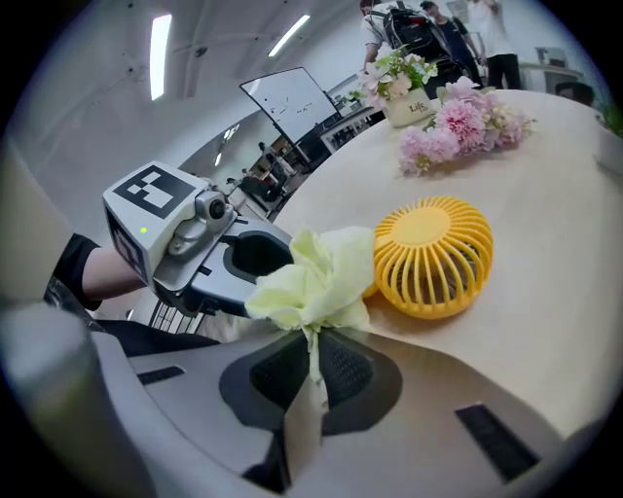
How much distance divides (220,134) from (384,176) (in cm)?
439.1

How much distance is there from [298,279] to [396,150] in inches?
11.87

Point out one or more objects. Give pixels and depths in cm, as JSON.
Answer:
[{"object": "cloth", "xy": [316, 276], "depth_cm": 10.6}, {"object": "fan", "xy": [432, 256], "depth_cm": 8.1}]

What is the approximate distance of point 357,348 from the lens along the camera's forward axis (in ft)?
0.21

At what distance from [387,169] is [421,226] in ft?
0.54

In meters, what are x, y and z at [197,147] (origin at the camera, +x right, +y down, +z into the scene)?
(-2.536, -2.270, 2.262)

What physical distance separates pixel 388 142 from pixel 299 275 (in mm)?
364

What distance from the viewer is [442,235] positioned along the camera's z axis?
0.265ft

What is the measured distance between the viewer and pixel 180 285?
80 mm

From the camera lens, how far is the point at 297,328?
9.6cm

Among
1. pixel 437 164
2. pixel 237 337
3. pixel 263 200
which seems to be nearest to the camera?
pixel 437 164

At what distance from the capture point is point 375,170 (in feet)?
0.75

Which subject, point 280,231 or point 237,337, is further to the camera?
point 237,337

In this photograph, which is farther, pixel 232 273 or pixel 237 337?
pixel 237 337

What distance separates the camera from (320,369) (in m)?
0.10

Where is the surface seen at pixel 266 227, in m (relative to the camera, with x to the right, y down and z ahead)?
(-0.054, -0.028, 0.158)

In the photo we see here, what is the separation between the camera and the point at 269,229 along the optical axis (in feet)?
0.52

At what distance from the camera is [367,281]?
0.10 metres
